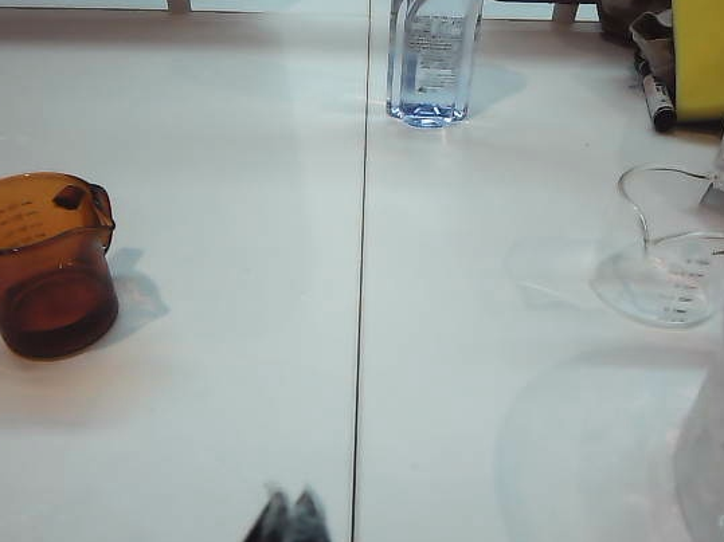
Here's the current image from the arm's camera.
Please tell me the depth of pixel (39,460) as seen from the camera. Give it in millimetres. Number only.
226
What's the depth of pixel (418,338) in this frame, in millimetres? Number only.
281
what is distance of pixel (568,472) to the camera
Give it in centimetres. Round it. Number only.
23
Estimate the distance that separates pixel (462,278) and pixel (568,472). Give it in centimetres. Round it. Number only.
11
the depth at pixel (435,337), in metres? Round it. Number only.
0.28
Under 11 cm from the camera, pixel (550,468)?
Nope
